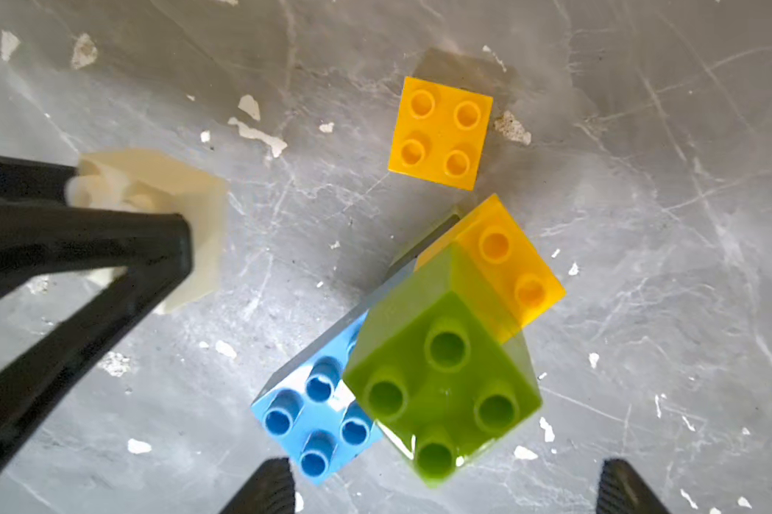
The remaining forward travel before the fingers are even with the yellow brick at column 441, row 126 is 10.5 cm.
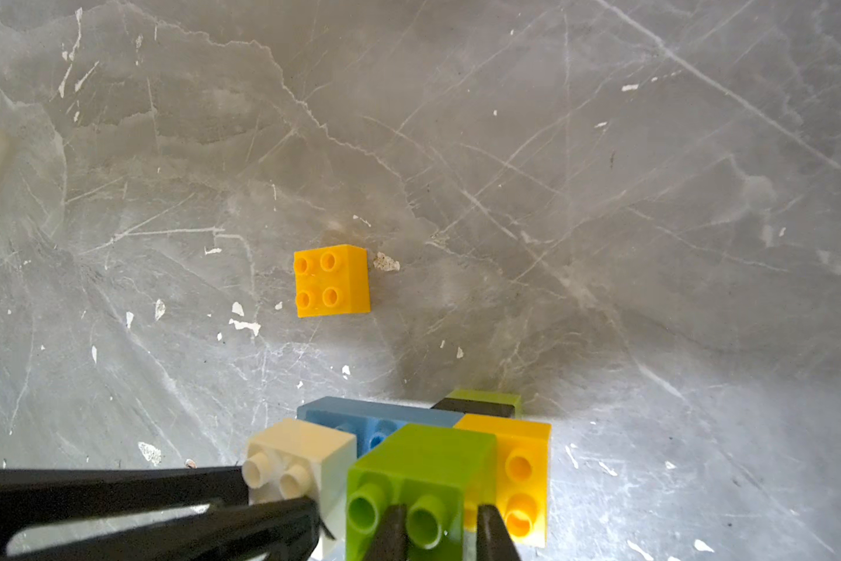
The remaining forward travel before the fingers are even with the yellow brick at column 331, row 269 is 10.3 cm.
